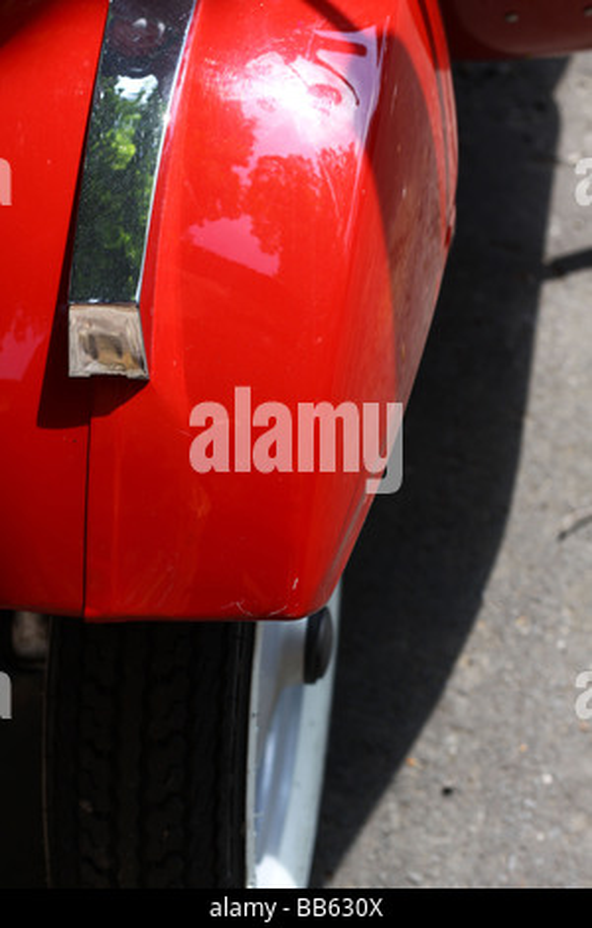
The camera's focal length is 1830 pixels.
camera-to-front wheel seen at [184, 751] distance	80 cm
